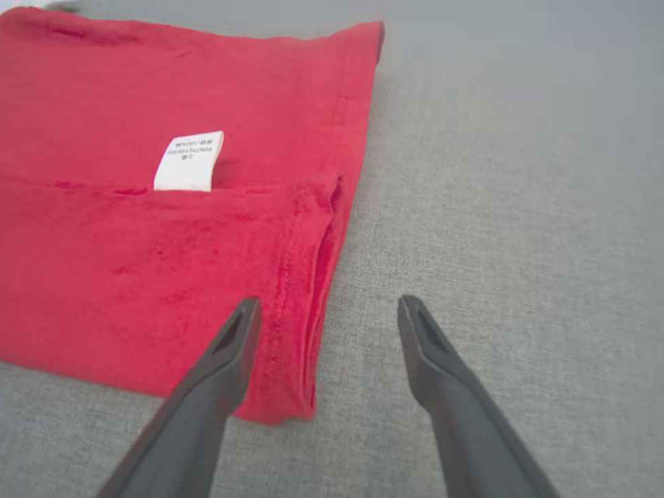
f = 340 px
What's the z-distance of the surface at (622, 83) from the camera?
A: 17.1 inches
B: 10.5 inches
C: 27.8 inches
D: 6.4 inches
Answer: B: 10.5 inches
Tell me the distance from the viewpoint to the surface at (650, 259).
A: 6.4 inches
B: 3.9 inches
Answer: A: 6.4 inches
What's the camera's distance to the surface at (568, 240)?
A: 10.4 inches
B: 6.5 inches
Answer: B: 6.5 inches
